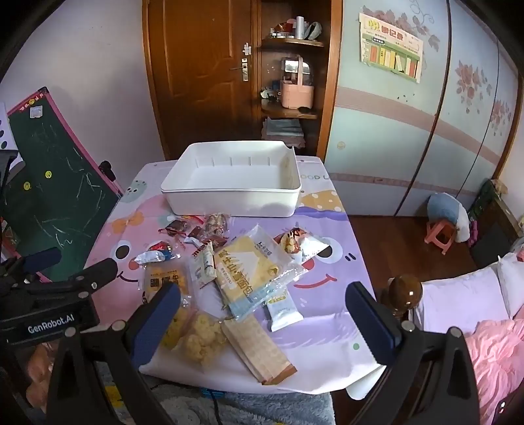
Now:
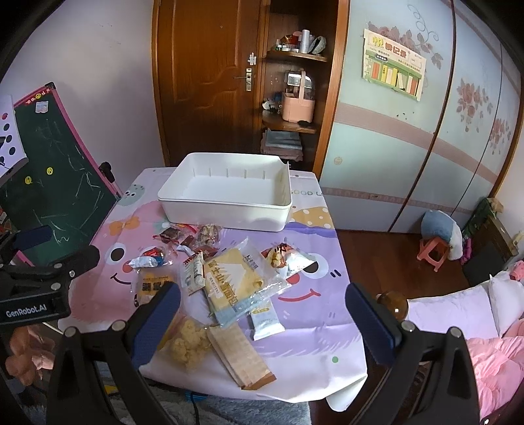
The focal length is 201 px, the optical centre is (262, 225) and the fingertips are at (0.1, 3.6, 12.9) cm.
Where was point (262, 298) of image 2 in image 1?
[278, 286]
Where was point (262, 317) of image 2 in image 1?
[278, 306]
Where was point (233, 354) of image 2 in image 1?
[250, 348]
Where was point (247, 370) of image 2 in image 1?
[267, 364]
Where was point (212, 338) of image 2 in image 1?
[227, 332]
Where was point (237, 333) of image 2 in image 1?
[253, 325]
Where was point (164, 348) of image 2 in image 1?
[178, 346]
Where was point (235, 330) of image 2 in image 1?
[251, 322]
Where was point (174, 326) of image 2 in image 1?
[187, 322]
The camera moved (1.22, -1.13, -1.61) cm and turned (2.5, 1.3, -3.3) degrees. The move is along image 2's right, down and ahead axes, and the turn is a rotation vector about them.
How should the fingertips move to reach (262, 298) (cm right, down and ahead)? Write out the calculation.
Same point in image 1: (278, 286)
Lens distortion: small
With the camera's turn undone = (278, 286) rotated by (-2.5, -1.3, 3.3) degrees = (270, 296)
Shift in x = 270 - 262 = 8 px, too small to triangulate
Estimated depth: about 30.6 cm
Right of the camera: about -0.1 cm
Down from the camera: about 11.7 cm
Offset = (right, down, depth) - fingertips = (-0.1, 11.7, 30.6) - (0.1, 3.6, 12.9) = (-0.2, 8.1, 17.7) cm
Between the fingers? no
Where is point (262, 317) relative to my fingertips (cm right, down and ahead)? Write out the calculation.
Same point in image 1: (278, 306)
Lens distortion: small
With the camera's turn undone = (278, 306) rotated by (-2.5, -1.3, 3.3) degrees = (269, 317)
Shift in x = 269 - 262 = 7 px, too small to triangulate
Estimated depth: about 31.0 cm
Right of the camera: about -0.1 cm
Down from the camera: about 15.5 cm
Offset = (right, down, depth) - fingertips = (-0.1, 15.5, 31.0) - (0.1, 3.6, 12.9) = (-0.2, 11.9, 18.1) cm
Between the fingers? no
